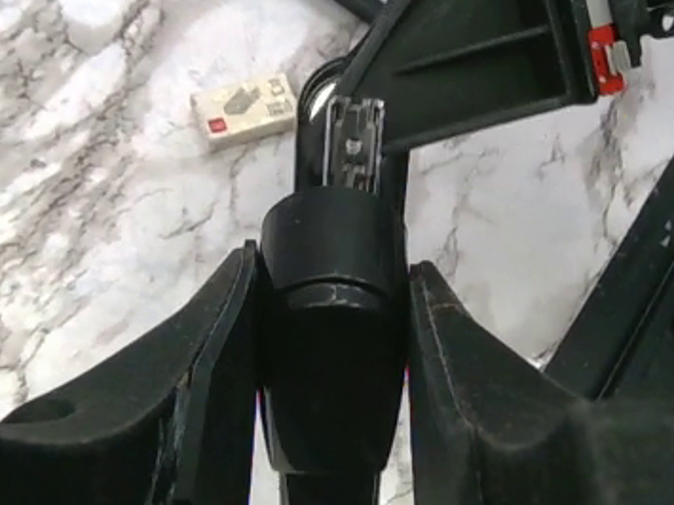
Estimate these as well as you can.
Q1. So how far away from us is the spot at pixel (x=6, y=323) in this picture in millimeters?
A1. around 362 millimeters

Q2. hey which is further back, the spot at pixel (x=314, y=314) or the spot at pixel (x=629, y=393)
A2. the spot at pixel (x=629, y=393)

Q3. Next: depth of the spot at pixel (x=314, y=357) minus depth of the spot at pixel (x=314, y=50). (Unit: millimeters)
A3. around -314 millimeters

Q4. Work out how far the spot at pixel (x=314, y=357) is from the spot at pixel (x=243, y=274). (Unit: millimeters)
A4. around 19 millimeters

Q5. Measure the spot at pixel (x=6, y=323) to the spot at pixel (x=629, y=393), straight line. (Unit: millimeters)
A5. around 317 millimeters

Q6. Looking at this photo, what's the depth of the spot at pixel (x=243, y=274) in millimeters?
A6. around 132 millimeters

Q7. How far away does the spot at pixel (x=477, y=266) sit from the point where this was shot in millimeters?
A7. around 409 millimeters

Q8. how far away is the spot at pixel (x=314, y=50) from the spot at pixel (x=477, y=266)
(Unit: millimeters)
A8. around 162 millimeters

